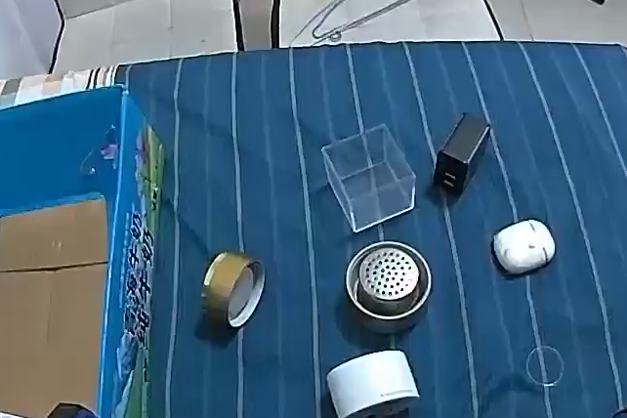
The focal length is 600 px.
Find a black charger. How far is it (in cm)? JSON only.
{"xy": [462, 153], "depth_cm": 53.5}
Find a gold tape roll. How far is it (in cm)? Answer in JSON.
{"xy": [232, 288], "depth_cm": 48.3}
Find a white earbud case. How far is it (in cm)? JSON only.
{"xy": [524, 248], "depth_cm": 52.5}
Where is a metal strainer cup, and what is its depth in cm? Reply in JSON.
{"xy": [391, 284], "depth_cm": 48.5}
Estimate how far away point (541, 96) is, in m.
0.618
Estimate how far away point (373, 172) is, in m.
0.584
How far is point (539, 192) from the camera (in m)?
0.567
